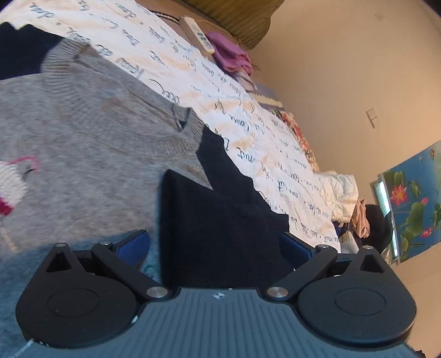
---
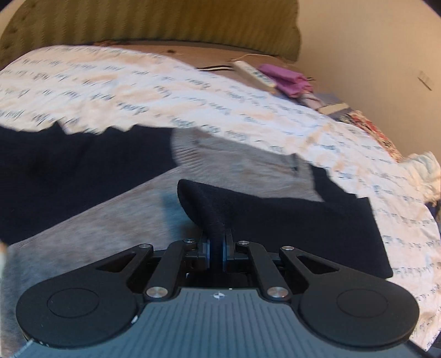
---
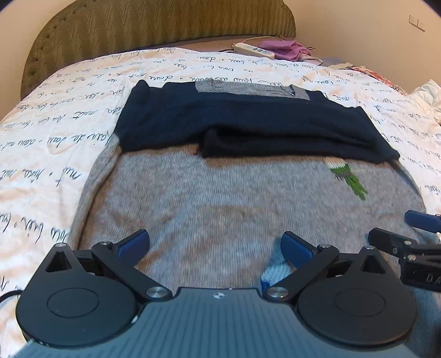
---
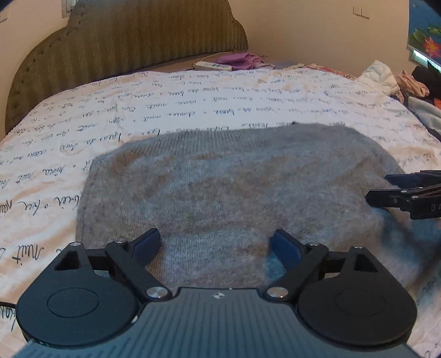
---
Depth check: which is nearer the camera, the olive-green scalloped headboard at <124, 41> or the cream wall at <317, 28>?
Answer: the olive-green scalloped headboard
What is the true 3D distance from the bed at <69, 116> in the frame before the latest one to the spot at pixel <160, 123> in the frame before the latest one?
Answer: 18.4 cm
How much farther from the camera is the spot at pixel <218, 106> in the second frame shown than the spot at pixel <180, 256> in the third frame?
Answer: 19.1 cm
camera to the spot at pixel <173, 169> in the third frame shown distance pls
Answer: 18.1 cm
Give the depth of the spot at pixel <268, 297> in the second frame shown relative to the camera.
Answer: 5.8 cm
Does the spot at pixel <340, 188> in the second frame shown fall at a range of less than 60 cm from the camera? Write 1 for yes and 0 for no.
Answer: 1
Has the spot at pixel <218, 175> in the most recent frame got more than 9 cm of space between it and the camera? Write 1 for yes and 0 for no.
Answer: 1
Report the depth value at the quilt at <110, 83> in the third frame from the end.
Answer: 27.3 cm
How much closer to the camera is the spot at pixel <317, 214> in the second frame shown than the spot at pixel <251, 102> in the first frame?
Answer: 24.6 cm
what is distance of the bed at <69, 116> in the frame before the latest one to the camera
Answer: 25.4 cm
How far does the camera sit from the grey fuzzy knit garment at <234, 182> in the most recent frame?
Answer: 20.2 cm
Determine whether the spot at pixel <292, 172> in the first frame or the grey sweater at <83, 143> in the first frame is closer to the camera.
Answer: the grey sweater at <83, 143> in the first frame
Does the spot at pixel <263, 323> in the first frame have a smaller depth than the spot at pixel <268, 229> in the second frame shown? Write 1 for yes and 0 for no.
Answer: 1
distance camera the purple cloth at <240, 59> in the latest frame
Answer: 84.7 cm
